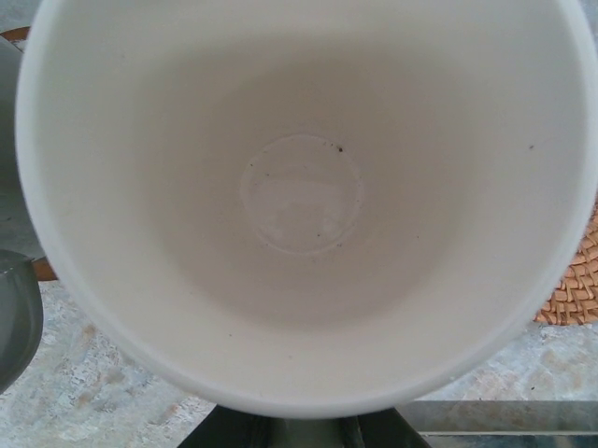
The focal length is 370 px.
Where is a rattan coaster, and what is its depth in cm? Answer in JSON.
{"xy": [572, 305], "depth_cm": 15.6}
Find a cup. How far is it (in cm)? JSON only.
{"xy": [310, 204], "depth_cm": 15.0}
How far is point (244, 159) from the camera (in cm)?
14.2
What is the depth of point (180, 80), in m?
0.082
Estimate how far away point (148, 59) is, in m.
0.070
